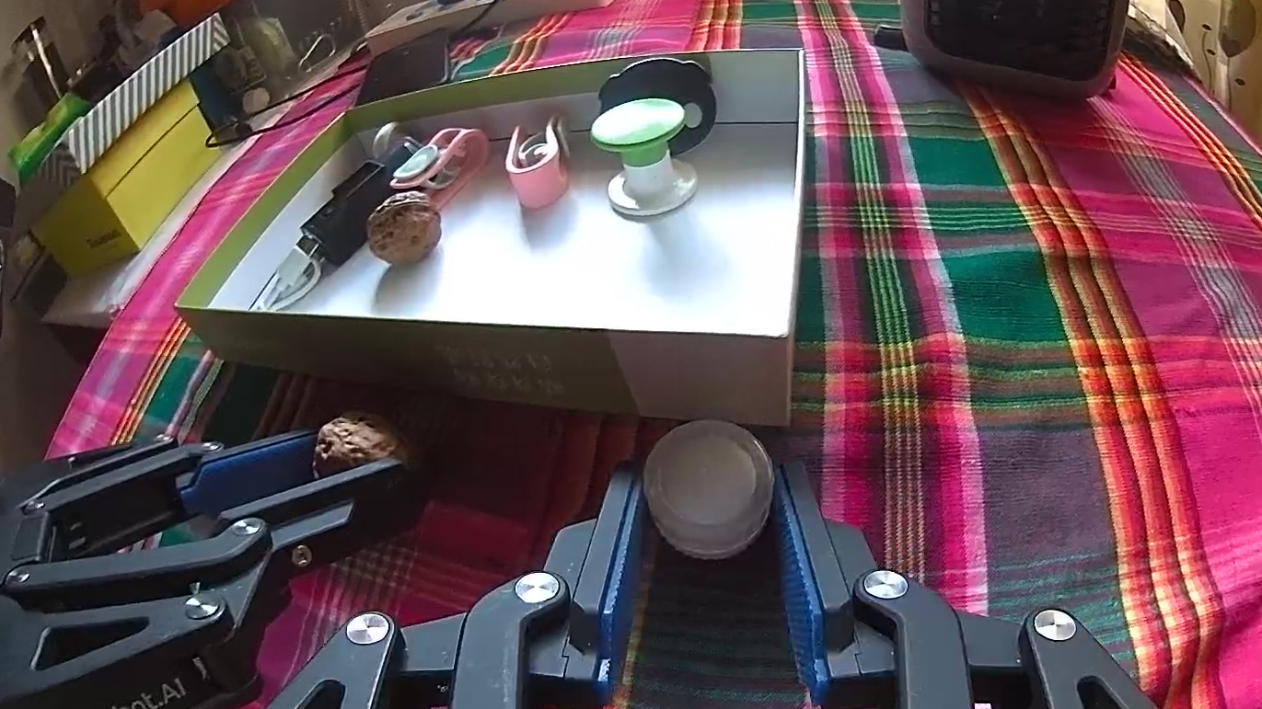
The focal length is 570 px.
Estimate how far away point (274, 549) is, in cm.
8.3
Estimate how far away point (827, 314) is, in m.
0.160
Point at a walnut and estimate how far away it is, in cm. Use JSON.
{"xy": [402, 232], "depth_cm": 18.6}
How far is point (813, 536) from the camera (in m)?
0.092
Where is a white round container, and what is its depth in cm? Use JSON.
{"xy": [709, 476], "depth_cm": 11.4}
